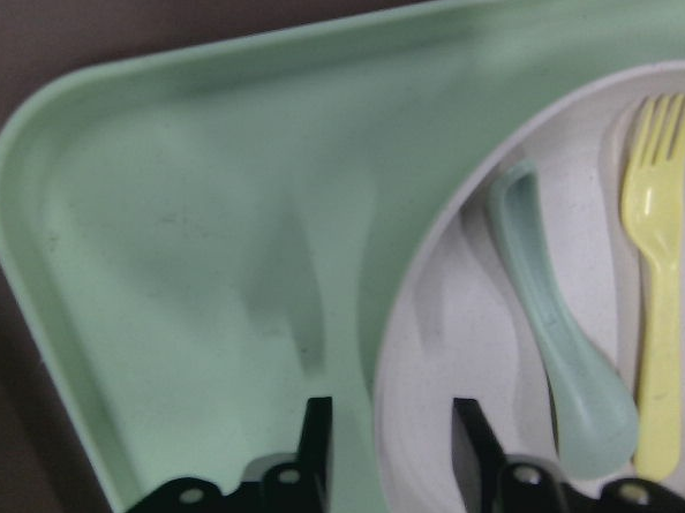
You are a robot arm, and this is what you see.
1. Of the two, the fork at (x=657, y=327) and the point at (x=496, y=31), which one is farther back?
the fork at (x=657, y=327)
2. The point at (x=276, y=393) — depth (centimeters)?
19.3 centimeters
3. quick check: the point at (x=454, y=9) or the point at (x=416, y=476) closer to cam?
the point at (x=454, y=9)
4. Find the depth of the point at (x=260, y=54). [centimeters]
16.2 centimeters
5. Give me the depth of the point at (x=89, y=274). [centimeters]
16.5 centimeters
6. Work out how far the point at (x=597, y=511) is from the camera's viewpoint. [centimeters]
10.3 centimeters
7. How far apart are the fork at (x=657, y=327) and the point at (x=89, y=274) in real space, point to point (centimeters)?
21.2 centimeters
